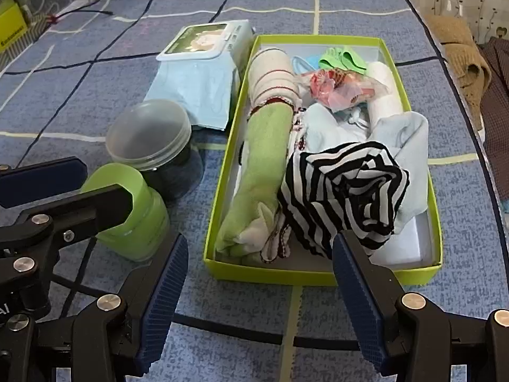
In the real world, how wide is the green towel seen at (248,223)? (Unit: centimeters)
2.6
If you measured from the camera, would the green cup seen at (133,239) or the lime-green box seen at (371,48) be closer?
green cup
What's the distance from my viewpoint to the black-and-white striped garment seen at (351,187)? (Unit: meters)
0.187
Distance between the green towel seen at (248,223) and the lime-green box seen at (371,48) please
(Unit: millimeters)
281
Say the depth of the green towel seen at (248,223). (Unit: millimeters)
192
